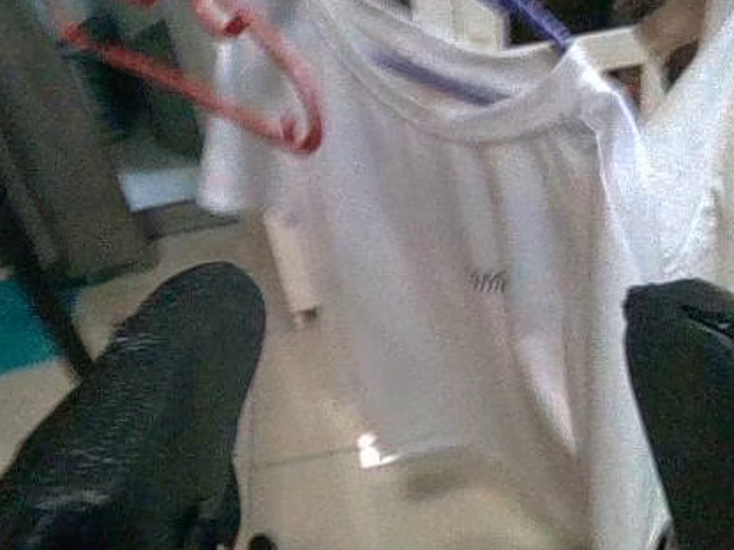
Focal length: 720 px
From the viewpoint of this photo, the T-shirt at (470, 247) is 46.3 cm away.
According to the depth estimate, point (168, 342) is 7.4 cm from the camera.
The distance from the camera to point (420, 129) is 43.3 cm.
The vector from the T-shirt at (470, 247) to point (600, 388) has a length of 11.9 cm.
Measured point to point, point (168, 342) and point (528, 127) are 32.8 cm apart.
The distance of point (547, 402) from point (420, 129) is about 19.8 cm.
